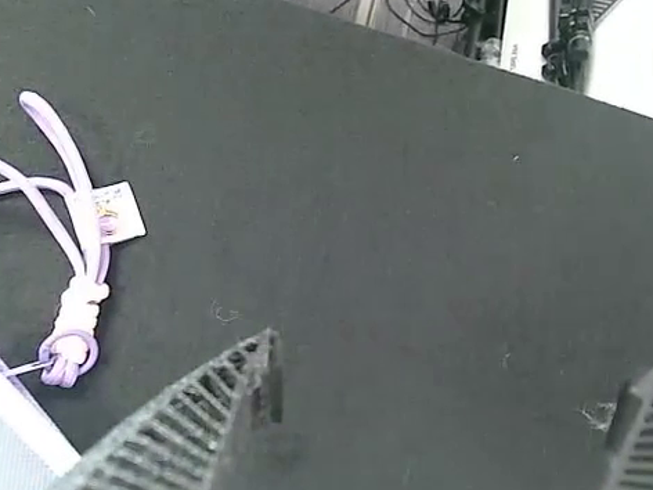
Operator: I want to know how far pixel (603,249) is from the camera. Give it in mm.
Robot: 328 millimetres
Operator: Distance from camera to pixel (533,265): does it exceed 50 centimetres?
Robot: no
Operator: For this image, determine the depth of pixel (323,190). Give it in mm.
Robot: 316 millimetres
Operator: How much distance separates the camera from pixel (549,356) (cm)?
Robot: 30.9 centimetres
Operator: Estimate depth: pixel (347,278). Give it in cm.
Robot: 30.5 centimetres
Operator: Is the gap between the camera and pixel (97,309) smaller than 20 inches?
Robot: yes
